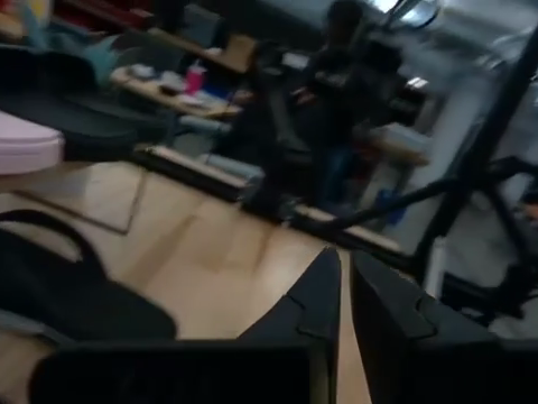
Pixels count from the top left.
the strap at pixel 26,217 forward distance from tips along the gripper's pointing direction	27cm.
forward TCP travel left to the inner pink slide	14cm.
end effector lateral offset to the inner pink slide	Left: 21cm.
